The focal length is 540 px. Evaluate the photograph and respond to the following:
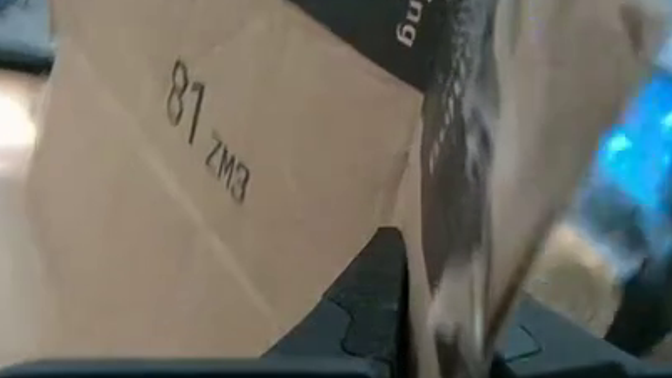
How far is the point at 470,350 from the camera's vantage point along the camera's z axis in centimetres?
6.7

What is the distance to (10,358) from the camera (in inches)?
11.22

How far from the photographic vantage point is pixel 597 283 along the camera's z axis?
0.327 metres

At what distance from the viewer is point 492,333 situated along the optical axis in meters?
0.064

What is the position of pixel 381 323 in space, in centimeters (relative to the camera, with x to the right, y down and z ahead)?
(0.6, 1.6, 6.7)

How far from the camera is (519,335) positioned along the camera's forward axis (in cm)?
6.3

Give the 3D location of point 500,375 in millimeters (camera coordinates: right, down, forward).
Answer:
(18, 20, 59)

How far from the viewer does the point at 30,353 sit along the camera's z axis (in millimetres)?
292

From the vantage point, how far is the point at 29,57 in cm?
48.4

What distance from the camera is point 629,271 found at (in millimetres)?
300

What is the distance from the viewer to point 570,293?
338mm

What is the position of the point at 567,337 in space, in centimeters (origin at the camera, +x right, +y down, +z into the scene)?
(2.7, 1.7, 6.3)
